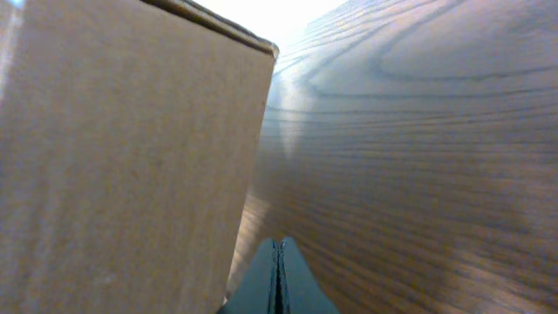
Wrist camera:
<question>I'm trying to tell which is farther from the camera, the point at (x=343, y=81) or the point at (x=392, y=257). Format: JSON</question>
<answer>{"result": "point at (x=343, y=81)"}</answer>
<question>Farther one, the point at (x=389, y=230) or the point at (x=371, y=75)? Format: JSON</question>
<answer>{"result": "point at (x=371, y=75)"}</answer>
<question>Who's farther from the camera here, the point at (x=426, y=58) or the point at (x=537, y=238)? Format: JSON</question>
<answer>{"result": "point at (x=426, y=58)"}</answer>
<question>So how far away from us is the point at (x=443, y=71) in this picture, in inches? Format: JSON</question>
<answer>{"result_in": 7.0}</answer>
